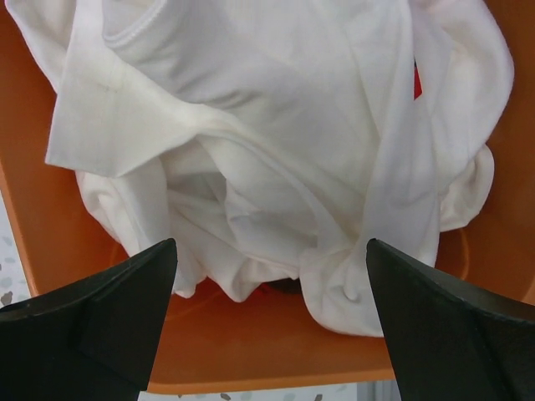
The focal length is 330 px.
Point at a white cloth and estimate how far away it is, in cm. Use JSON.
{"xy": [257, 133], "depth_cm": 15.1}
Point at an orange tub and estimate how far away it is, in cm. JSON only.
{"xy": [221, 344], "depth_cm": 20.8}
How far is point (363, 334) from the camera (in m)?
0.19
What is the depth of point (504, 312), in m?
0.07
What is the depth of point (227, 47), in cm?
12.2
